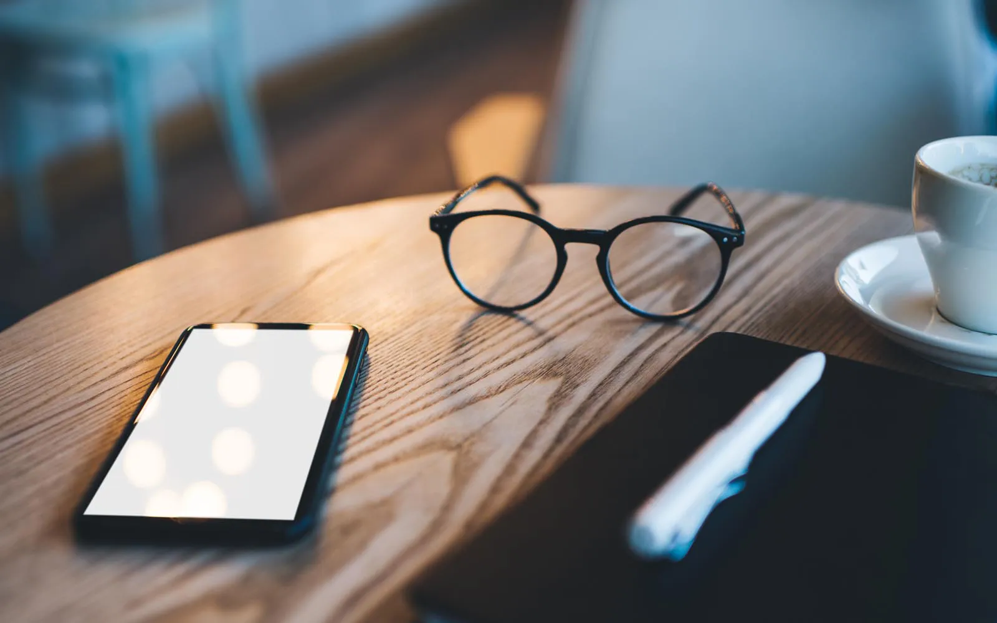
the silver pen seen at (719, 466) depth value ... 38.0cm
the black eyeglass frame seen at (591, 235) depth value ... 52.7cm
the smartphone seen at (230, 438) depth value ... 44.1cm
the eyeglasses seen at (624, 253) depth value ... 58.6cm
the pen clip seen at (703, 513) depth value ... 38.5cm
